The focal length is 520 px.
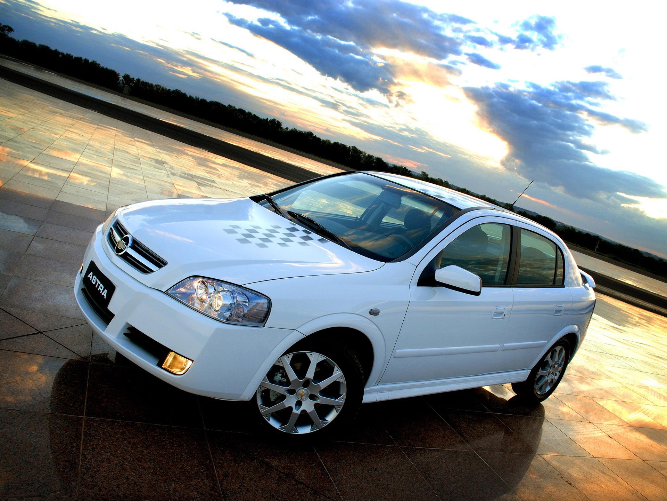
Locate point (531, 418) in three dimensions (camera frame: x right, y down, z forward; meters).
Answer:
(1.84, 1.56, 4.78)

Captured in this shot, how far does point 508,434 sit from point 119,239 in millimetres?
3382

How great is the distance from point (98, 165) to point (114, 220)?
23.6ft

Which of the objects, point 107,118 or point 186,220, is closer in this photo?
point 186,220

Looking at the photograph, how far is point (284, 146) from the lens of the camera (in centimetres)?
4222

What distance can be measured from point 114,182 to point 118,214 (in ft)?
19.2

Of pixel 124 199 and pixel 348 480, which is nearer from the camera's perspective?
pixel 348 480

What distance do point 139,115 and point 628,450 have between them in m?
24.5

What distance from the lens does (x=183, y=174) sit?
38.3 ft

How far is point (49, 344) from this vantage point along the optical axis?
3.33 metres

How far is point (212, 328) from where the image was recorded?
2.55 m

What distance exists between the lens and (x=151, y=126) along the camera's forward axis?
2114 centimetres

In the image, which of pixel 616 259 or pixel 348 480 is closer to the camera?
pixel 348 480

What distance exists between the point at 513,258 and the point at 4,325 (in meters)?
3.68

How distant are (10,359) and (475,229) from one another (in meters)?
3.12

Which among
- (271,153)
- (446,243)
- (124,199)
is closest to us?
(446,243)

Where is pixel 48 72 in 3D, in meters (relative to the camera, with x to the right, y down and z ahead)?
(-19.66, -12.23, 35.53)

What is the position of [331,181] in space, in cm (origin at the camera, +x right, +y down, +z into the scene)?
(-1, -60, 450)

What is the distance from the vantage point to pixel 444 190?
14.5 ft

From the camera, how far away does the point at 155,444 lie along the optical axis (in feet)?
8.84

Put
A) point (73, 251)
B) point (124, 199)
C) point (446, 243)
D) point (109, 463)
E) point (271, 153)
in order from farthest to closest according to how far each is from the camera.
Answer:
point (271, 153) → point (124, 199) → point (73, 251) → point (446, 243) → point (109, 463)

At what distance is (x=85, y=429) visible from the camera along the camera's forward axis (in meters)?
2.63

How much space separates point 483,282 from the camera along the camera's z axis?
3.78 m
